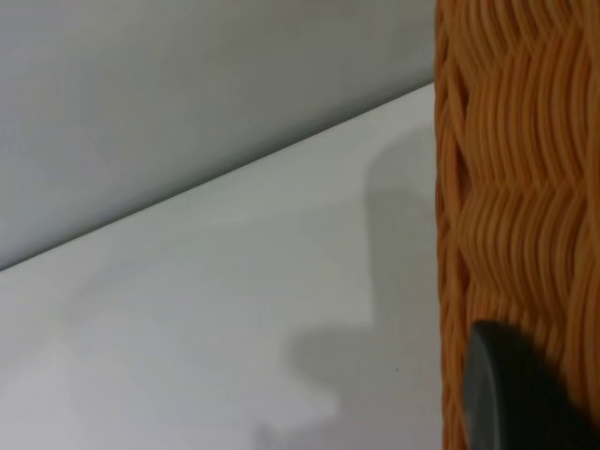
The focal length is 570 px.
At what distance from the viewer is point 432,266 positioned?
357mm

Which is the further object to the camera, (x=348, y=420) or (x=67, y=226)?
(x=67, y=226)

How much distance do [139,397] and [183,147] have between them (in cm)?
16.4

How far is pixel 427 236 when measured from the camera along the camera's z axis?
36.3 centimetres

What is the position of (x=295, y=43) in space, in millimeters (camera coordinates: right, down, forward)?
(-6, -113, 346)

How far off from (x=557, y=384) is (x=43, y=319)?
13.89 inches

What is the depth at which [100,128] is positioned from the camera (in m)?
0.35

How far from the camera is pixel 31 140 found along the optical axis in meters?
0.34

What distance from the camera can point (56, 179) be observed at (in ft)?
1.24

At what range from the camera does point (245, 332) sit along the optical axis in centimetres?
35.9

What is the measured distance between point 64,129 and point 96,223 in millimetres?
97

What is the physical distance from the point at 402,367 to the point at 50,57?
0.26 m

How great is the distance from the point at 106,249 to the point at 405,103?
0.23 m

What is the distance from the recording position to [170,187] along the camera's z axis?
42.0cm

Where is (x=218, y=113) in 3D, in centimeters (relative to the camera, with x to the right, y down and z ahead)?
(-5.7, -7.7, 37.5)

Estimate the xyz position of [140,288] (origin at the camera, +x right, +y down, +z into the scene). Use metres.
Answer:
(-0.109, 0.037, 0.376)

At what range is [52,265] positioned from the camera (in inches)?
15.41

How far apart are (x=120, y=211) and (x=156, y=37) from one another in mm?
156

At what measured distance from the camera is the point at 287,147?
0.40 meters
